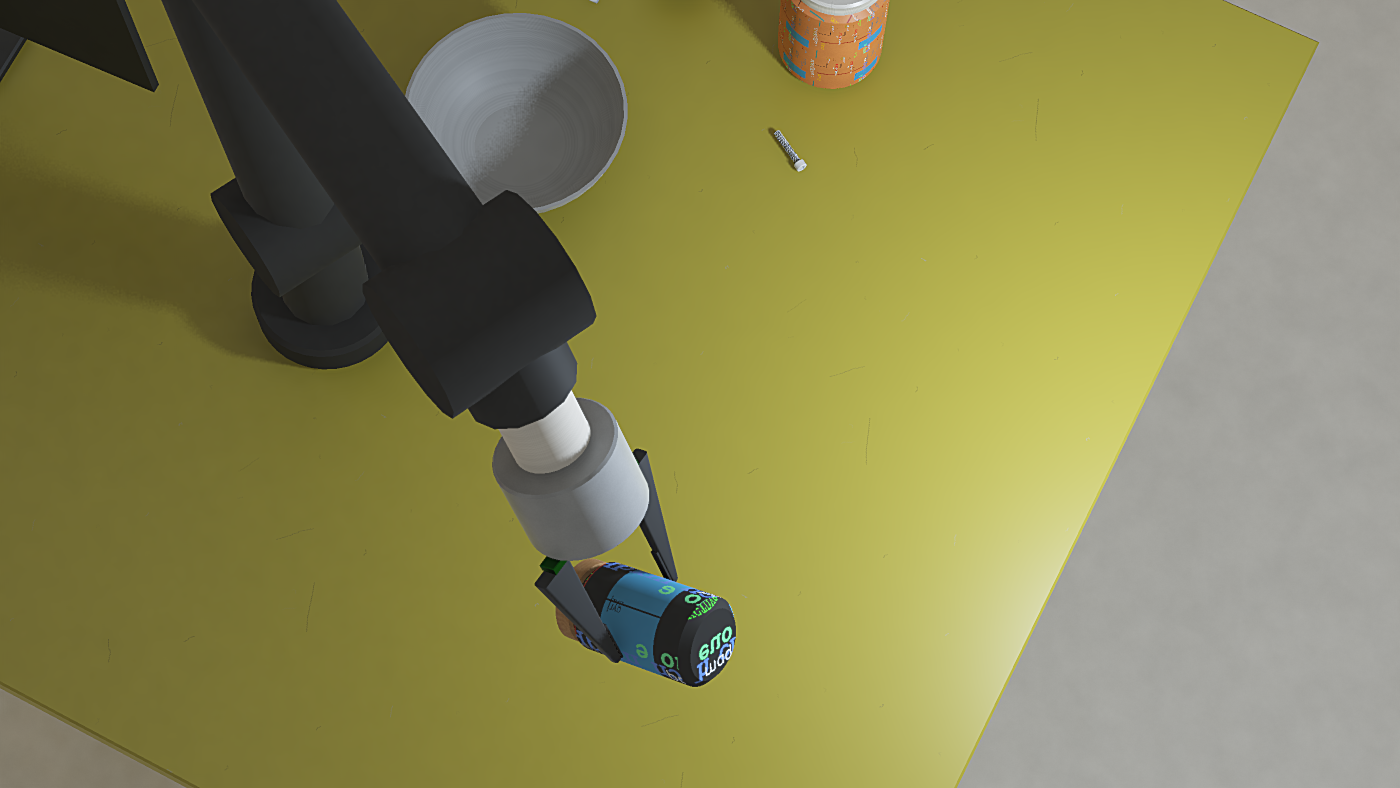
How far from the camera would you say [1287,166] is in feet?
9.867

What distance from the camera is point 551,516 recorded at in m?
1.522

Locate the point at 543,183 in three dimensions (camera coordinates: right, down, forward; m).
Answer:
(-0.131, -0.176, 2.097)

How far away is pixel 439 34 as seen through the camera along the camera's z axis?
2.153 metres

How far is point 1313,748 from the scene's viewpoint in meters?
2.751

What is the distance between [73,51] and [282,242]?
28.9 centimetres

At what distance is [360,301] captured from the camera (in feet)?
6.608

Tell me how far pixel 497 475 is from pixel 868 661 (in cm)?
51.9

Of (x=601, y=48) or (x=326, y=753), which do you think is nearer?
(x=326, y=753)

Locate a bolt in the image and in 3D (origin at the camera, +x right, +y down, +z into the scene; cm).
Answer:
(790, 151), at (7.6, -20.4, 210.8)

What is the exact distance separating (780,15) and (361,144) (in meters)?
0.730

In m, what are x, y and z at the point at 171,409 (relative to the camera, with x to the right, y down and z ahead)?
(-0.427, 0.013, 2.027)

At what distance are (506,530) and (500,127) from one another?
356mm

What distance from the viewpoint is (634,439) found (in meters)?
2.021

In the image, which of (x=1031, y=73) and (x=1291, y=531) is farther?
(x=1291, y=531)

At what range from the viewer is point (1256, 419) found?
2.890 m

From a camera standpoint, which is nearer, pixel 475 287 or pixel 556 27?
pixel 475 287

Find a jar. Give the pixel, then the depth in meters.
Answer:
(657, 622), 1.616 meters

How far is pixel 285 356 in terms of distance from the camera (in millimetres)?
2037
